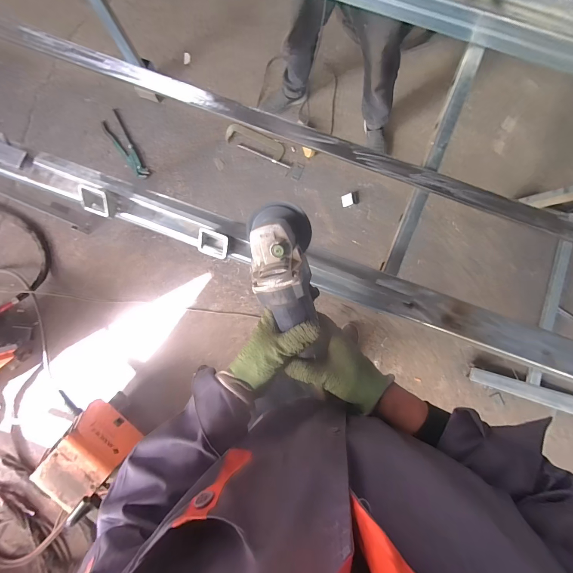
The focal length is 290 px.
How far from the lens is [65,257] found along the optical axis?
1.58 m

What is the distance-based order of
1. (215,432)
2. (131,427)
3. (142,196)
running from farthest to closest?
(131,427)
(142,196)
(215,432)

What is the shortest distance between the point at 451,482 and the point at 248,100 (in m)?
1.93

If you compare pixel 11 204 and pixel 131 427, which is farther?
pixel 11 204

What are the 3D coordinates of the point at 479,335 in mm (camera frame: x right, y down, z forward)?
(419, 107, 641)

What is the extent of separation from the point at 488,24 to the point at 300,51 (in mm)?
741

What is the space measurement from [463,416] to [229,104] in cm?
86.4

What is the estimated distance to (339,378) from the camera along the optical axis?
38.4 centimetres

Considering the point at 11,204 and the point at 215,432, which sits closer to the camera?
the point at 215,432

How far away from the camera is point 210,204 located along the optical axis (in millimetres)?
1568

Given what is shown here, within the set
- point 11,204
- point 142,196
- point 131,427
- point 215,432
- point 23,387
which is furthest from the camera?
point 11,204

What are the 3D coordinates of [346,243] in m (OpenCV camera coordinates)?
(0.304, -0.221, 1.505)

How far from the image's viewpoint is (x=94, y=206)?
668 mm

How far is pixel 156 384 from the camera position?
4.826 feet

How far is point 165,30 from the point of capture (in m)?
1.85

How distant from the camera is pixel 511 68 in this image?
5.039 ft

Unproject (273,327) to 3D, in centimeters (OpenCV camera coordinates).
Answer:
(-1.8, 5.5, 40.1)

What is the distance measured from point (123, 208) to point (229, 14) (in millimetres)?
1887

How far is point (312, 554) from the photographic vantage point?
199mm

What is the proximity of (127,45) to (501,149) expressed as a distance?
6.554ft

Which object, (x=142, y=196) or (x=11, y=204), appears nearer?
(x=142, y=196)

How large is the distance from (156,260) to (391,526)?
156.6cm

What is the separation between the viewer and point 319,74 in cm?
176.3
